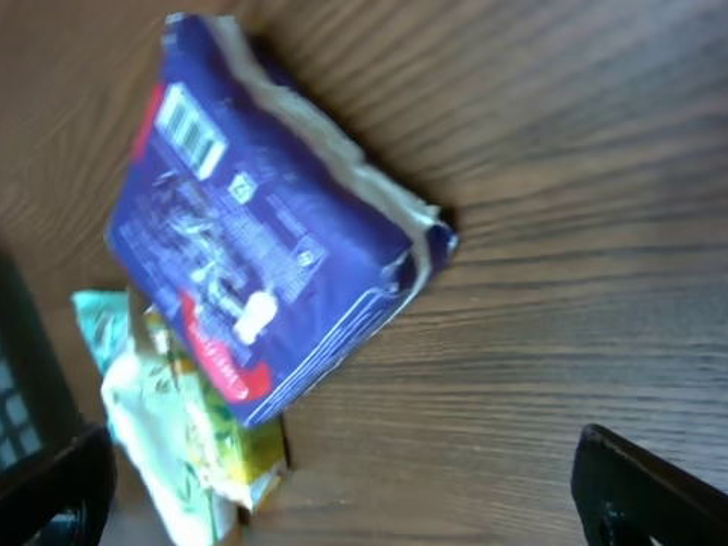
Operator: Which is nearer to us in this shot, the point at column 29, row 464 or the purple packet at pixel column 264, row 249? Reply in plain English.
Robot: The point at column 29, row 464, it seems.
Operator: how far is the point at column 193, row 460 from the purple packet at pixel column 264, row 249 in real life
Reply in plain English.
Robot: I get 0.188m.
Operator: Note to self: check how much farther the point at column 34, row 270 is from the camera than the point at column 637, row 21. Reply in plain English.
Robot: 0.312m, approximately.
